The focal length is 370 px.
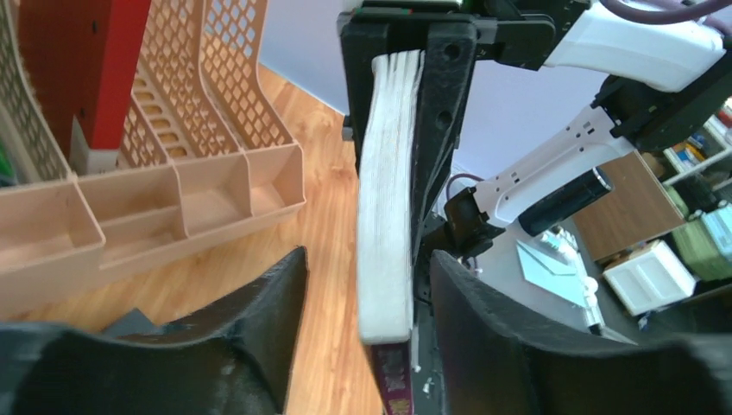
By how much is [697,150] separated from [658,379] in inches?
192.75

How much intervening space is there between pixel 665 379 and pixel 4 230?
42.4 centimetres

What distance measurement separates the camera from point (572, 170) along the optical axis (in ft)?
1.53

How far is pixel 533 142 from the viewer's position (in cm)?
83.8

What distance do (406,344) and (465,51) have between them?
13.6cm

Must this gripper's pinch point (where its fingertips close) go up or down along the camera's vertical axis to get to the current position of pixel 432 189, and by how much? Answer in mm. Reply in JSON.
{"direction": "up", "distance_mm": 31}

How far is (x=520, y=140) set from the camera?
2.749 ft

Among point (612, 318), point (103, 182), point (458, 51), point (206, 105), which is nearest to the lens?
point (458, 51)

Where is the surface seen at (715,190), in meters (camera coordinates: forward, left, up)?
(3.403, -3.157, 0.190)

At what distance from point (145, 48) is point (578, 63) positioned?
533 mm

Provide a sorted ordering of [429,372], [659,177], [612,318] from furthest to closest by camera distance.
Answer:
1. [659,177]
2. [612,318]
3. [429,372]

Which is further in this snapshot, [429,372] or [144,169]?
[429,372]

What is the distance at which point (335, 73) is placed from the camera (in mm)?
764

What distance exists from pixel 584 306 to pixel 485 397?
0.95 m

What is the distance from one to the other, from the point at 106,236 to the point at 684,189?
460.0 centimetres

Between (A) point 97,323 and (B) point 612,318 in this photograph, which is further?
(B) point 612,318

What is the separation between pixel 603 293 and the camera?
2906 mm

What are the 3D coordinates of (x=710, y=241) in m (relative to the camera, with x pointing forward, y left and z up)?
(3.140, -2.876, -0.259)

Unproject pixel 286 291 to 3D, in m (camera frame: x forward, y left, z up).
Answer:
(0.099, 0.023, -0.021)

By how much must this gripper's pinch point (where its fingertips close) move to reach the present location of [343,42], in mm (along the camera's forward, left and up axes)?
(29, 13, 98)

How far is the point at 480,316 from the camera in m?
0.08

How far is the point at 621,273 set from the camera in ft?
9.67

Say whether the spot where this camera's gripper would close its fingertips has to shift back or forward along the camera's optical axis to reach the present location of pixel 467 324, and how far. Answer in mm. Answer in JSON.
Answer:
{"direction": "back", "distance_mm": 66}

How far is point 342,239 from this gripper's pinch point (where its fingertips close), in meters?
0.41

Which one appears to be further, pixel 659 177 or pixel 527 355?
pixel 659 177

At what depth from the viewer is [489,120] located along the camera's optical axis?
2.657 ft

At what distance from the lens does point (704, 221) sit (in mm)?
3246
